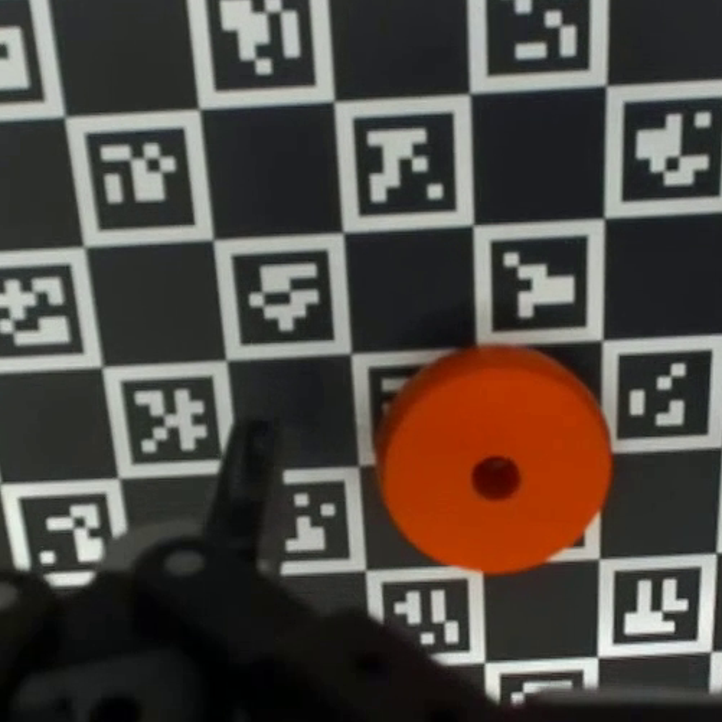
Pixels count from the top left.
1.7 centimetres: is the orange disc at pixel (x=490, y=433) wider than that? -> yes
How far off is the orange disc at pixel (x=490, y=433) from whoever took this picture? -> The camera is 16.2 centimetres from the orange disc at pixel (x=490, y=433).
